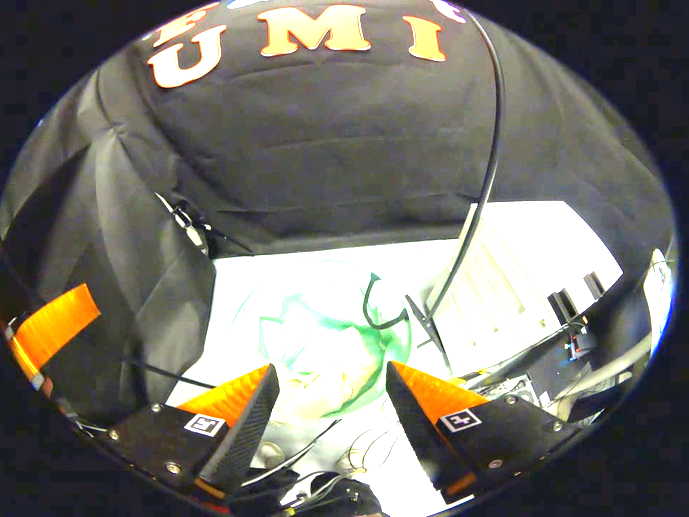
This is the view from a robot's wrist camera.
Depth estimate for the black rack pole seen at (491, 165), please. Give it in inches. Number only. 15.1
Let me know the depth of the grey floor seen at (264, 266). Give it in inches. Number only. 37.1
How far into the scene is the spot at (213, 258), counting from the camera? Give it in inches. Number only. 37.6
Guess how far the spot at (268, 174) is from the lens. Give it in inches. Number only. 28.9
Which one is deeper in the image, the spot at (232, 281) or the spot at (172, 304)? spot at (232, 281)
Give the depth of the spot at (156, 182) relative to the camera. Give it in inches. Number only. 24.3
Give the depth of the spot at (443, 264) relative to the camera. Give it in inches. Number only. 35.7
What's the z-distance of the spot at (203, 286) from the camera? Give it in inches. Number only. 33.4
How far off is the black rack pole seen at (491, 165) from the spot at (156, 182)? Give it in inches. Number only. 42.0
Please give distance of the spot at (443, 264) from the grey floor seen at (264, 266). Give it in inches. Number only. 30.0
